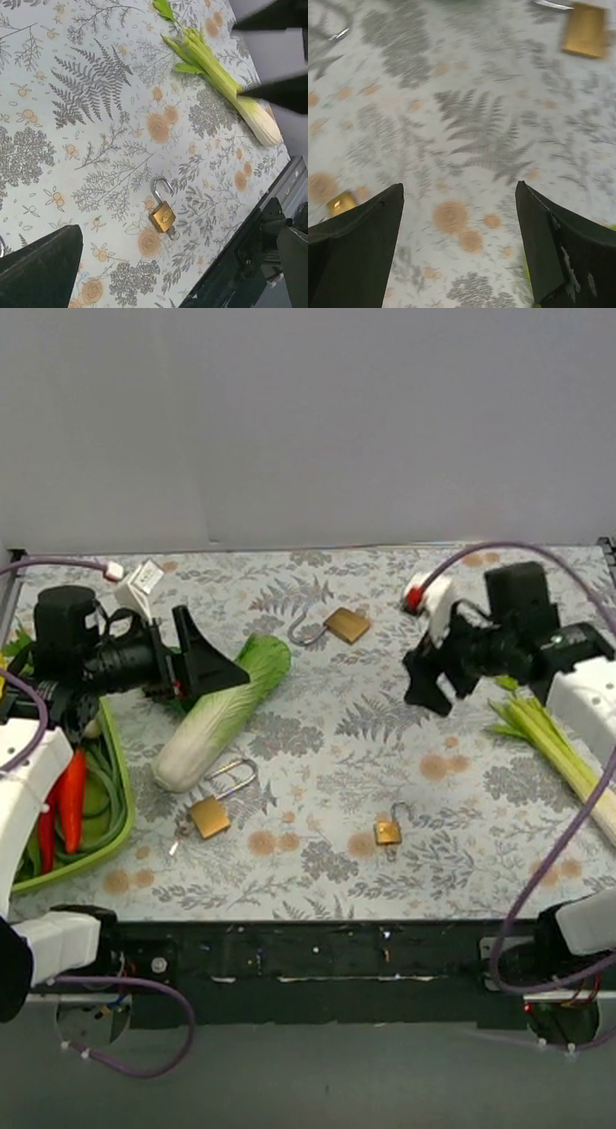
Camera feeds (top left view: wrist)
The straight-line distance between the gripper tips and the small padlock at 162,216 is 33 centimeters.
